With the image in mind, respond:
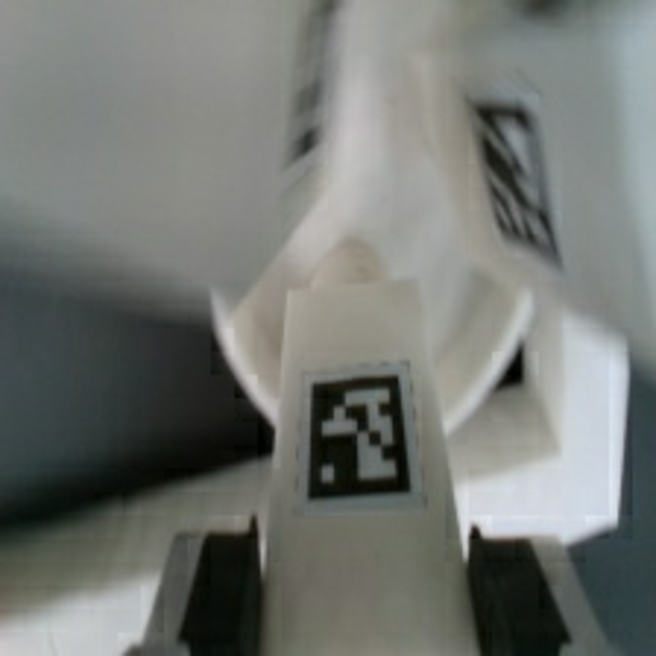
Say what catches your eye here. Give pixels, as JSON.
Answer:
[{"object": "leg block", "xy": [364, 411]}]

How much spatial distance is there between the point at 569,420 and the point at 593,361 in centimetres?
1.2

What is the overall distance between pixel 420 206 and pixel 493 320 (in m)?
0.03

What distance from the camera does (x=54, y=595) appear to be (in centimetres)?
15.0

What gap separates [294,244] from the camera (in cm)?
15.0

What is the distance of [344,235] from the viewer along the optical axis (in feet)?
0.49

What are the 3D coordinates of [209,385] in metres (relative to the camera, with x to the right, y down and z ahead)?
(-0.044, 0.013, 0.167)

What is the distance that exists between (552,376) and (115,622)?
0.15 meters

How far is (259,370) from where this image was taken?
0.14 metres

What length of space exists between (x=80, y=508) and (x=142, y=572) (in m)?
0.04

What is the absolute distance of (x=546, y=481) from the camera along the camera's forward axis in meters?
0.15

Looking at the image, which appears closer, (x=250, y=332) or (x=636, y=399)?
(x=250, y=332)

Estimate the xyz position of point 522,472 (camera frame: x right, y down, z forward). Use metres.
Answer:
(0.060, 0.026, 0.145)

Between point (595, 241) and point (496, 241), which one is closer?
point (595, 241)

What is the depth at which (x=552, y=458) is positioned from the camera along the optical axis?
14.5 centimetres

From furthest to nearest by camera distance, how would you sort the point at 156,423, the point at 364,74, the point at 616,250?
the point at 156,423 > the point at 364,74 > the point at 616,250

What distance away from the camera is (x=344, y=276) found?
153 mm

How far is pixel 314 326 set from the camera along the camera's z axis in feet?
0.31
